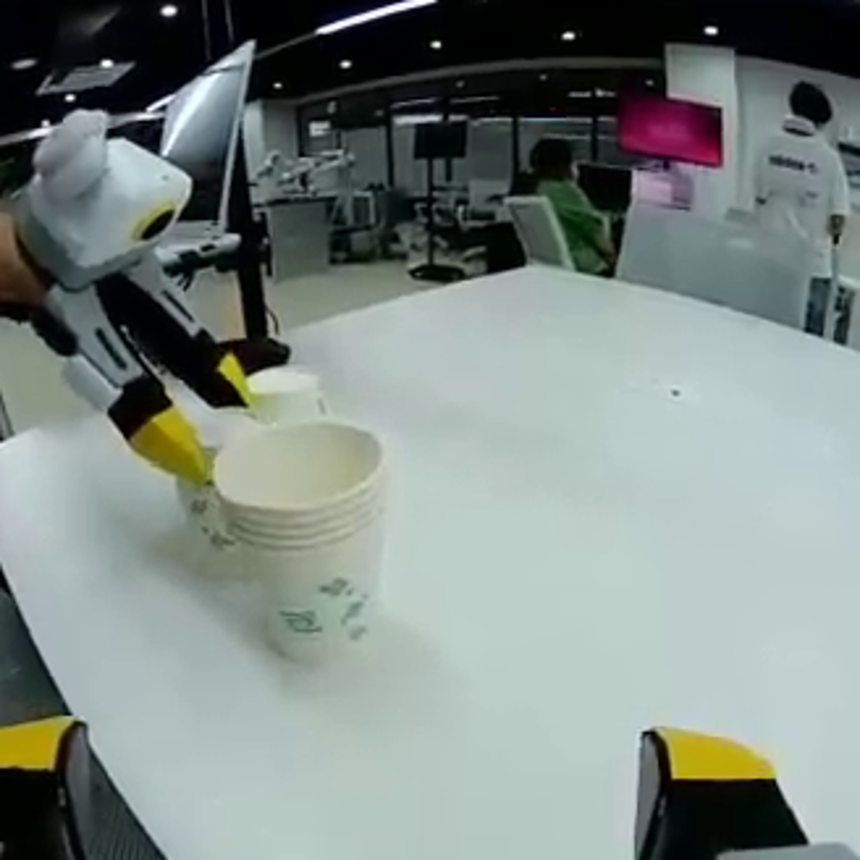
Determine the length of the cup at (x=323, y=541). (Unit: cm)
11.6 centimetres or so.

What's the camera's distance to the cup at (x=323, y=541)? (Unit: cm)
About 22.9 centimetres.

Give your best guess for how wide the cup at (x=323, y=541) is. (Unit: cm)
Close to 6.3 centimetres.

